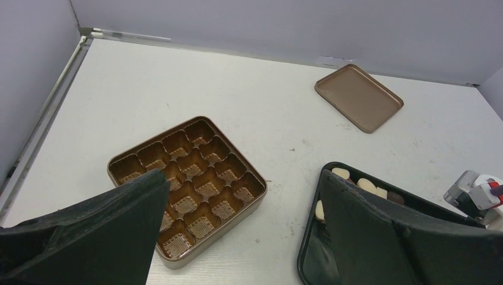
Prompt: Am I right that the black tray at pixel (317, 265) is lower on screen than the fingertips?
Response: Yes.

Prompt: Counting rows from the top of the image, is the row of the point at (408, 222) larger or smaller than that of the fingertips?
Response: The row number is larger for the point at (408, 222).

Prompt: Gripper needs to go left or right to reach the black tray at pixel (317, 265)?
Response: Right, I think.

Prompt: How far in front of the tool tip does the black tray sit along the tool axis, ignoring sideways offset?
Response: Roughly 0.028 m ahead of the tips.

